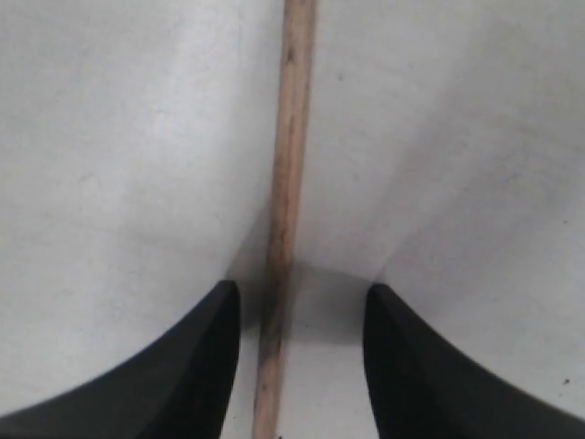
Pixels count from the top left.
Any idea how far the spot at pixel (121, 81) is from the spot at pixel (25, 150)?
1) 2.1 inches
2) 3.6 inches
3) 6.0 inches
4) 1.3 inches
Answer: 4
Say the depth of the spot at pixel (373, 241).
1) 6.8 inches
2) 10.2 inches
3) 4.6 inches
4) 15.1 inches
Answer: 3
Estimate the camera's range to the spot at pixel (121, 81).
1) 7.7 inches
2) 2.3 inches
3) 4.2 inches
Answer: 3
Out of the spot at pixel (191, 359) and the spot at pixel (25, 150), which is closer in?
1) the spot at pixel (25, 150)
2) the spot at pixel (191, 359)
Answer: 2
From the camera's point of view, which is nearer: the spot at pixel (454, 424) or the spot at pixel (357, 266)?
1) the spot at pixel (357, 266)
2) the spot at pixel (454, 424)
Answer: 2
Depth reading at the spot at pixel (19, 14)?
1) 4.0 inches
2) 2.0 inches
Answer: 1
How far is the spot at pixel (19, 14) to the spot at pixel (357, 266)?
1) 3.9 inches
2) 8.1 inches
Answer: 1
